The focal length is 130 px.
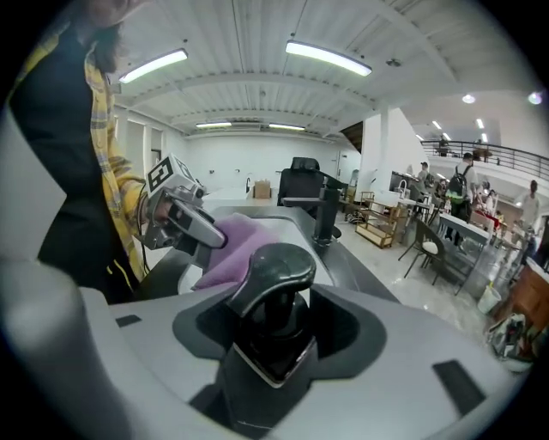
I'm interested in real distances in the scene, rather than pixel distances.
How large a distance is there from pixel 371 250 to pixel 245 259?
2162 millimetres

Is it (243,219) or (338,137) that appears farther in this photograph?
(338,137)

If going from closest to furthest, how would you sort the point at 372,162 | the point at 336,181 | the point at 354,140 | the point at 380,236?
the point at 336,181
the point at 380,236
the point at 372,162
the point at 354,140

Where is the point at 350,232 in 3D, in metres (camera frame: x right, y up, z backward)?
(1.397, -0.226, -2.290)

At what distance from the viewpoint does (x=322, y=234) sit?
1.218ft

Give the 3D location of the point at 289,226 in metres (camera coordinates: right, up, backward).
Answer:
(0.046, -0.022, -0.484)

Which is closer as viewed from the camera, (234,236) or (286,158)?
(234,236)

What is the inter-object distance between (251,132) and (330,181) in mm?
5492

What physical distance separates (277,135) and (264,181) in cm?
196.2

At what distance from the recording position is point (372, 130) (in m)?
2.552

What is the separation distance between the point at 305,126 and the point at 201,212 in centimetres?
476.8

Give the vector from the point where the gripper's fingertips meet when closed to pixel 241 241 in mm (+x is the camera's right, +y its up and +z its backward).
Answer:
(-42, 24, -66)

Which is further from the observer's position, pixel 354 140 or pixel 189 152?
pixel 189 152

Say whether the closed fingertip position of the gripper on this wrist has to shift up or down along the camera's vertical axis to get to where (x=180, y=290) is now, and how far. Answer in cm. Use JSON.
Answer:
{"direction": "down", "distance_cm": 6.5}

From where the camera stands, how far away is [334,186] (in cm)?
32.7

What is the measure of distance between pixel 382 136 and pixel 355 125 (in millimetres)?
1819

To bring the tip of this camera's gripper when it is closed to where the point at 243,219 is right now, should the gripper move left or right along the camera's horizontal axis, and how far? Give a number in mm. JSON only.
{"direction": "left", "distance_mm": 43}

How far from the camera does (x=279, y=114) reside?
3.365m

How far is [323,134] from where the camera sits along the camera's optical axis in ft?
14.413

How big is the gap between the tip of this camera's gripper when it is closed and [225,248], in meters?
0.093

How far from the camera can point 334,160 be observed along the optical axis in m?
5.347

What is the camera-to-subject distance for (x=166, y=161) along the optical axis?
16.0 cm

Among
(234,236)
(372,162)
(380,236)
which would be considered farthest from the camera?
(372,162)

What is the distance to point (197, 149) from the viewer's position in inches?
186.20

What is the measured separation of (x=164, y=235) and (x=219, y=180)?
595.6cm

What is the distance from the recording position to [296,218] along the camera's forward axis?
54.8cm

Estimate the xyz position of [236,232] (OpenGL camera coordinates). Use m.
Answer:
(-0.058, -0.017, -0.178)
